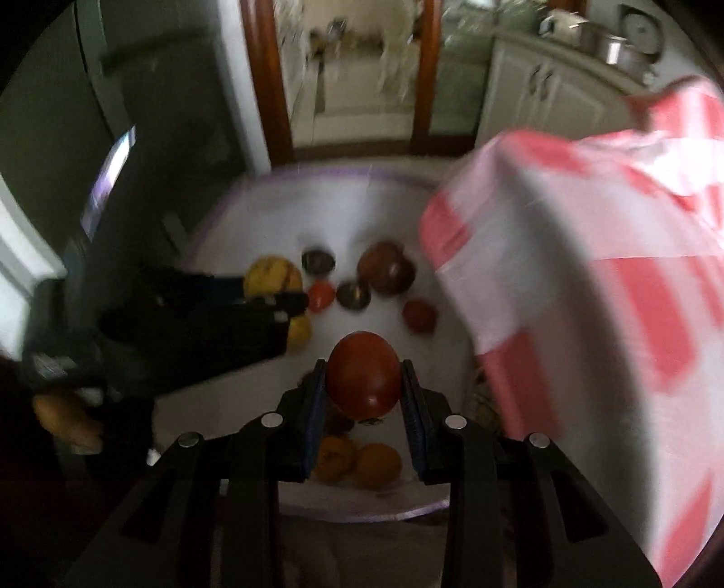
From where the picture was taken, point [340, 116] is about 64.2in away.
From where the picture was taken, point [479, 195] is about 5.5in away.
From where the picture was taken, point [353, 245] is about 15.1in away.
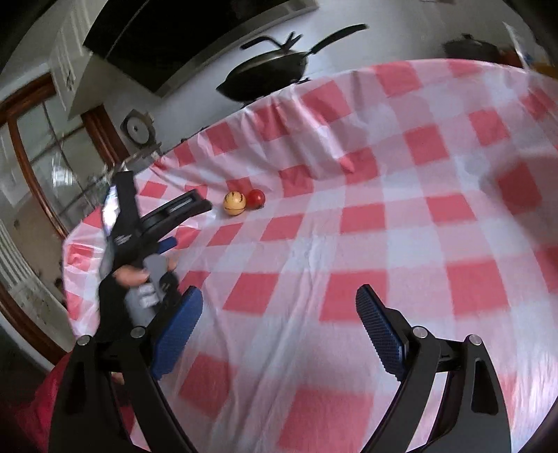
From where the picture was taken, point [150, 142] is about 41.6in away.
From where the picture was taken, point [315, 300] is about 7.4in away.
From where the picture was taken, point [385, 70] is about 7.9in away.
